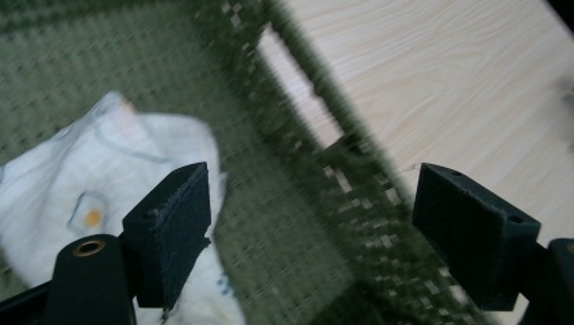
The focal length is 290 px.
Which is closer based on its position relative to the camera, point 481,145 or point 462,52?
point 481,145

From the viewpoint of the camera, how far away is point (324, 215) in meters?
0.238

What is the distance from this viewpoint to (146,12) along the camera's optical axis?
25.3 cm

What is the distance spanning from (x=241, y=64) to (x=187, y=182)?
16.8cm

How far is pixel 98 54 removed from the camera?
231 millimetres

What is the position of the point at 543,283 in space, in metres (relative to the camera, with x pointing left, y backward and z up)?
(-0.053, -0.061, -0.025)

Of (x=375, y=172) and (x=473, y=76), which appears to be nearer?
(x=375, y=172)

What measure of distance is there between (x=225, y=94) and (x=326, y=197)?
0.123m

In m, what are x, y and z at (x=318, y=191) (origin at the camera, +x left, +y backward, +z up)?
(-0.024, -0.224, -0.022)

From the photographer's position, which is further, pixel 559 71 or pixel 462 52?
pixel 559 71

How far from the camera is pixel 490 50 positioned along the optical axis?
402mm

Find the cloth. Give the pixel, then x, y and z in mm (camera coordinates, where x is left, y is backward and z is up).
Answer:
[88, 190], at (118, -173, -16)

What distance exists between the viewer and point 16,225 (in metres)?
0.168

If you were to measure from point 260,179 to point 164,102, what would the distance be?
9.9cm

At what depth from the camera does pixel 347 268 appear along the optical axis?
0.244 meters

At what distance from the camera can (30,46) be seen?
21.8 cm

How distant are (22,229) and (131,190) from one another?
0.203 ft

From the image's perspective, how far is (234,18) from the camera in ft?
0.671
